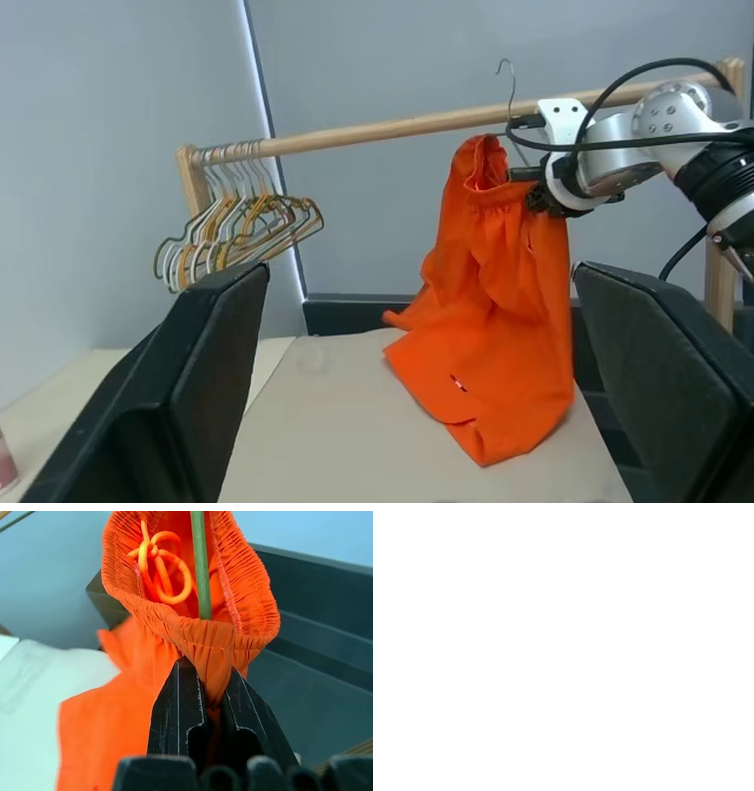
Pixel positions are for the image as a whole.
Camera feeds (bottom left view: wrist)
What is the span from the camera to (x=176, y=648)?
101 mm

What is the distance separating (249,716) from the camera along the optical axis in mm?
63

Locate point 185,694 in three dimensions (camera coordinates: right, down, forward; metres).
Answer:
(0.000, 0.013, 0.066)

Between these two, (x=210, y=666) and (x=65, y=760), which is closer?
(x=210, y=666)

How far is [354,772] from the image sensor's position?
4.8 cm

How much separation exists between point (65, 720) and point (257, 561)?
0.978 feet

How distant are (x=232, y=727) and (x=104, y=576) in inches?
3.86

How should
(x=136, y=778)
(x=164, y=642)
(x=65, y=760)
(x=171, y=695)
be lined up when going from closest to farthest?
(x=136, y=778), (x=171, y=695), (x=164, y=642), (x=65, y=760)

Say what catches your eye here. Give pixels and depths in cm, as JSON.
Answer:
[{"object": "orange drawstring", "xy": [159, 560], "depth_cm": 12.6}]

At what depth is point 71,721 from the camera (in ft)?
0.944

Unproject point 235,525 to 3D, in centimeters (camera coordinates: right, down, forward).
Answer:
(2.9, -7.1, 13.2)

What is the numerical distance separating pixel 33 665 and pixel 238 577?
1.312 ft

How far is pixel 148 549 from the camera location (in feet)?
0.412

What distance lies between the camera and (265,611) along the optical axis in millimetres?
115

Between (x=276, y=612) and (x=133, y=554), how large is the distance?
0.084m

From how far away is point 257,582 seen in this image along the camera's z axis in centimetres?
12.4

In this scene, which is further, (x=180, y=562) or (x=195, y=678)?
(x=180, y=562)

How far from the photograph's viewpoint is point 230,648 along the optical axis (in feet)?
0.229
